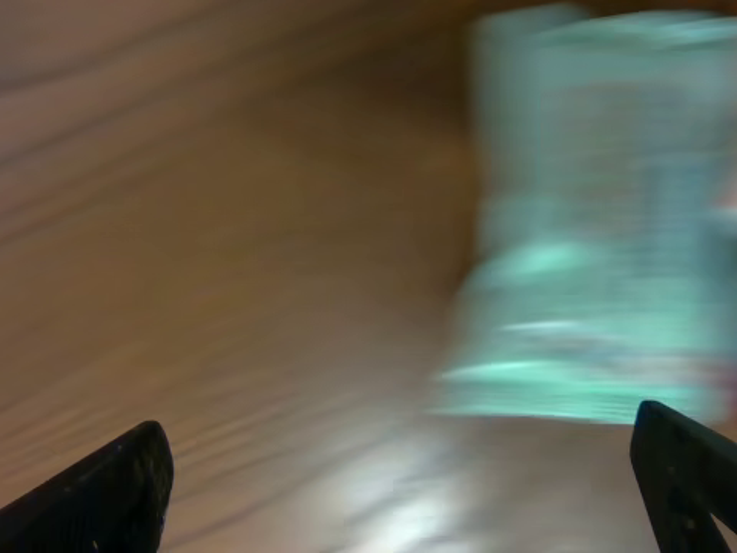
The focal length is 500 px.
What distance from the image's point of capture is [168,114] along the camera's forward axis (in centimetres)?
19.3

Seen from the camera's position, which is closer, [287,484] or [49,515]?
[49,515]

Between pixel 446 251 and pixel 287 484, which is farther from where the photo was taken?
pixel 287 484

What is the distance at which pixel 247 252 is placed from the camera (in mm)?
194

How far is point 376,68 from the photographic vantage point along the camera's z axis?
17.3cm

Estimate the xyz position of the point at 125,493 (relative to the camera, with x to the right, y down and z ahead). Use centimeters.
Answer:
(-3.6, 3.2, 7.5)

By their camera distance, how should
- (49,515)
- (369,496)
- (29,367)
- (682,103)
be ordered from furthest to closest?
(29,367) > (369,496) > (682,103) > (49,515)

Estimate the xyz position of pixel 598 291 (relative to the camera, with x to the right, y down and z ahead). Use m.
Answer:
(0.078, 0.005, 0.165)

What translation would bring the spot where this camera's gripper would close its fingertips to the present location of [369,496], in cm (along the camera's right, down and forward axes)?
(-0.3, 5.3, 10.2)

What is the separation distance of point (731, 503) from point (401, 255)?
12.8 cm

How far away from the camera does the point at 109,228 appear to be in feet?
0.68

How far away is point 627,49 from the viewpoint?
6.07 inches

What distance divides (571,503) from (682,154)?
12.7 centimetres

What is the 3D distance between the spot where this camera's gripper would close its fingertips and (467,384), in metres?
0.09

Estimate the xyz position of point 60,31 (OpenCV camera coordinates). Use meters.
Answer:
(-0.121, -0.096, 0.199)

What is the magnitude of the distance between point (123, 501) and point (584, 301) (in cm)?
14.5

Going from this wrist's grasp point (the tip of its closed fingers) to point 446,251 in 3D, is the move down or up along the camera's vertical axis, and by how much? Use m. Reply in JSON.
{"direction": "up", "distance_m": 0.043}

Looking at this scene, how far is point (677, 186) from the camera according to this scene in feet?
0.51

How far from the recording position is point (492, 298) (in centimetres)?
17.5

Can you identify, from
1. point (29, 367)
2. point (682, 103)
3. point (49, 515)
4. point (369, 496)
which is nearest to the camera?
point (49, 515)

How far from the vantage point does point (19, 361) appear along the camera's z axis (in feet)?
0.75

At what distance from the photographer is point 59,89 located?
0.20 metres

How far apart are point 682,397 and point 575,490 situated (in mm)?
50

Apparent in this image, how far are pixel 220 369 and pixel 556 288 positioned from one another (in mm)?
134

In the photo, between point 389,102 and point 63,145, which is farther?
point 63,145

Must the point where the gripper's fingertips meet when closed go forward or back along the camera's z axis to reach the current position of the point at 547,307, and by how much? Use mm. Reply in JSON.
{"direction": "forward", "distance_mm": 74}
